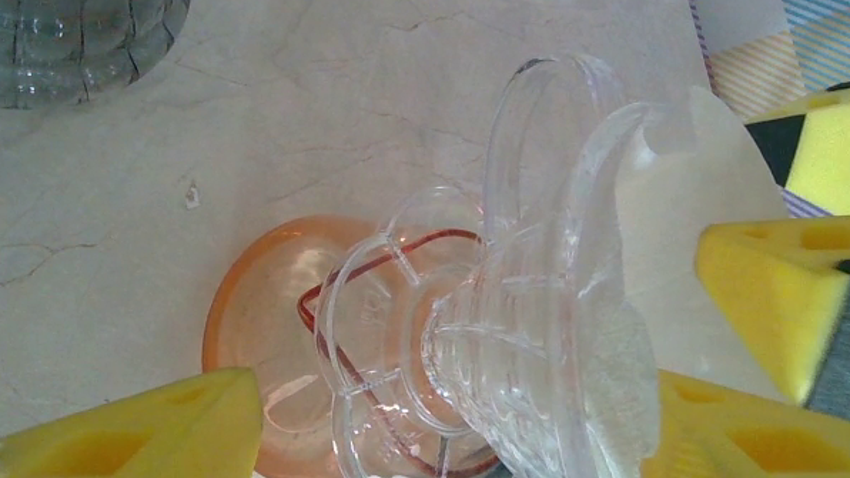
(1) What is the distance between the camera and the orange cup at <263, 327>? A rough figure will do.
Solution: about 22 cm
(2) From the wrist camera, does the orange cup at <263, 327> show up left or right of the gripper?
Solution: left
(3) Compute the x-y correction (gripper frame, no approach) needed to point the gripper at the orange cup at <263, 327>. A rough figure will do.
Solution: left by 7 cm and down by 7 cm
